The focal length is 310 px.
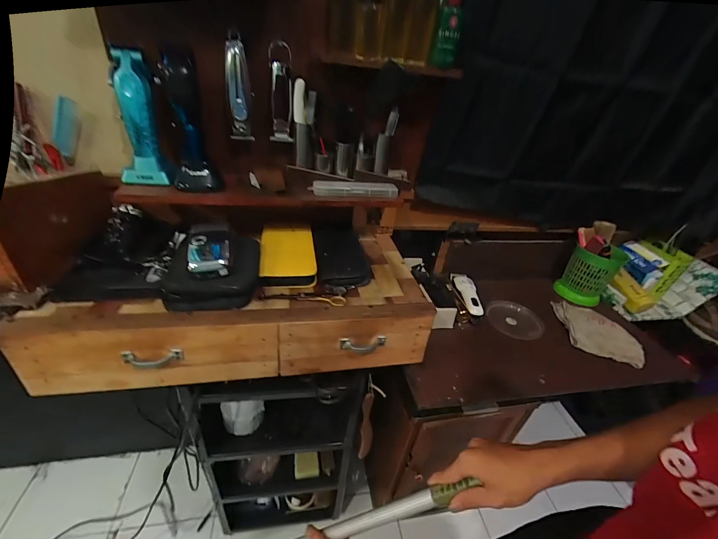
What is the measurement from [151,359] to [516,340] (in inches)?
27.44

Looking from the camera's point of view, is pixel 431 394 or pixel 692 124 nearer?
pixel 431 394

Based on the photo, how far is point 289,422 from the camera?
78.1cm

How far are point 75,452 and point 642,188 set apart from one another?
6.373 ft

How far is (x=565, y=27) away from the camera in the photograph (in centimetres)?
53.9

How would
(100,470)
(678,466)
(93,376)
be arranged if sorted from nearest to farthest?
(678,466) → (93,376) → (100,470)

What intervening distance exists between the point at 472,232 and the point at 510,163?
7.11 inches

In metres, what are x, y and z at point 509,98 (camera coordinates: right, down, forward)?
(0.273, -0.310, 0.561)

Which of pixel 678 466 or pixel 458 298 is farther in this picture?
pixel 458 298

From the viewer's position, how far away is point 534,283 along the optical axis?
0.92m

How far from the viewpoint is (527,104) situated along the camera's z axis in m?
0.59

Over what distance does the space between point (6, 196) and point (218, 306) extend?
32.7 cm

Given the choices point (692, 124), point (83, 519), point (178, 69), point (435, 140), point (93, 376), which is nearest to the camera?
point (93, 376)

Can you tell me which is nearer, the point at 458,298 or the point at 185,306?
the point at 185,306

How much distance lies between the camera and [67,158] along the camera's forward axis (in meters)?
0.55

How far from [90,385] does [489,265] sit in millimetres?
883

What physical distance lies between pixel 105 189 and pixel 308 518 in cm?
104.9

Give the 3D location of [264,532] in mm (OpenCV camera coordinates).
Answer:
(-291, 805, 949)

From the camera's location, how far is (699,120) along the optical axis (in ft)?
2.32

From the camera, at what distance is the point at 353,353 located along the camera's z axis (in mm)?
507

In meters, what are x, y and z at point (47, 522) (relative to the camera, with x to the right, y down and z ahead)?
(-0.950, 0.773, 0.945)

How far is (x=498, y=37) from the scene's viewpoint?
0.53 m

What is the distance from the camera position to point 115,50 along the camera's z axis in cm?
47.3
